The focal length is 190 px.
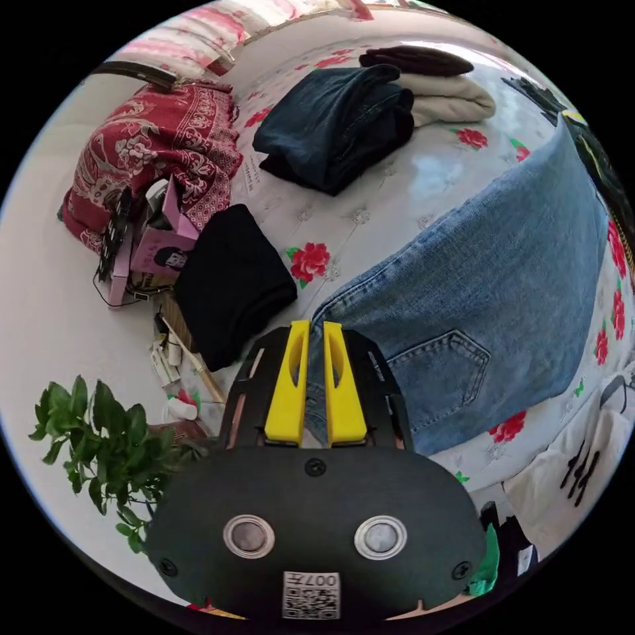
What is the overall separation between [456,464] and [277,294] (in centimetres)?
40.4

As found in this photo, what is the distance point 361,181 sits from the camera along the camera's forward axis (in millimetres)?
276

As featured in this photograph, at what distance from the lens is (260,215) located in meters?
0.363

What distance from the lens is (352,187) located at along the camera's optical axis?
28.2 centimetres

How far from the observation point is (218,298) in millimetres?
326

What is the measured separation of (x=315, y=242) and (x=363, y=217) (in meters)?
0.092

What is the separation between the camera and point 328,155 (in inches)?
8.07

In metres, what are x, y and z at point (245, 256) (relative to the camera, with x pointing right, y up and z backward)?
(-0.130, 0.117, -0.300)

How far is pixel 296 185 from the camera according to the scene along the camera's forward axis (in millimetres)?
331

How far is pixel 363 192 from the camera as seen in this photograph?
0.903ft

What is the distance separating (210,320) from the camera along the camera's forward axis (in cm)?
34.0

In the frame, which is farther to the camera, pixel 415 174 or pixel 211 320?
pixel 211 320

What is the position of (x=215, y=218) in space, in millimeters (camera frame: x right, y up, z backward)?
(-225, 228, -332)

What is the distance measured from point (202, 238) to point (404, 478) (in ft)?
1.567

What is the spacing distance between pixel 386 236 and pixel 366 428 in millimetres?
279

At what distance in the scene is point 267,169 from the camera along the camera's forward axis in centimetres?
36.4

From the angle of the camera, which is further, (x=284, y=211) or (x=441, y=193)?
(x=284, y=211)

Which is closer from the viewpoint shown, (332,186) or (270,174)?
(332,186)

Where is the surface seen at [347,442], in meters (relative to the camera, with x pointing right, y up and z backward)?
(0.011, -0.044, -0.061)

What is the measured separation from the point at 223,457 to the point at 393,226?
32.3 centimetres

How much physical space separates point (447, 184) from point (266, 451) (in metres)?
0.394
